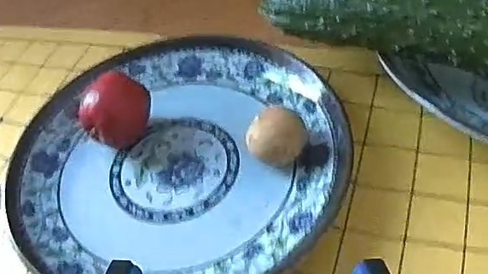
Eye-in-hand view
To find the red apple in a copy of this photo rotated 180 degrees, should you look on the left or right? -> right
To slip past the red apple without contact, should the gripper travel along the left or right part of the frame? -> right
